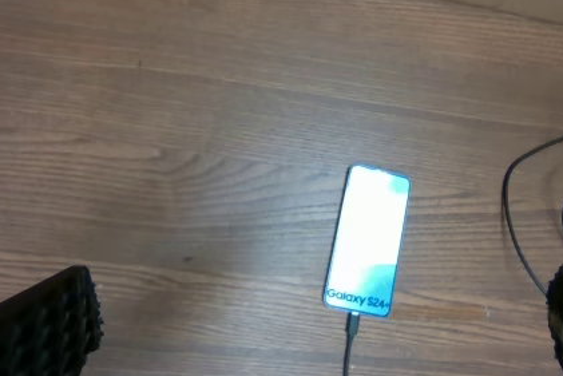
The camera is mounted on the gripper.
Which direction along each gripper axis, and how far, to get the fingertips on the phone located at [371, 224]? 0.067 m right; 0.230 m down; 0.328 m forward
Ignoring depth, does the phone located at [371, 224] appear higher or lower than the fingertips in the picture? higher
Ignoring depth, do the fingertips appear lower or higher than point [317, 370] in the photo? higher
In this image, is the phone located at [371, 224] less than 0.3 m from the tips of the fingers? no
